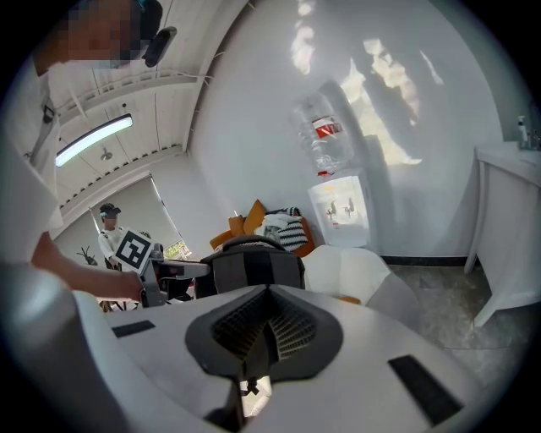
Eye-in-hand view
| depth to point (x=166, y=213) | 2.43m |
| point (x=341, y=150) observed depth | 0.55m |
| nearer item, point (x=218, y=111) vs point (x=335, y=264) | point (x=335, y=264) |
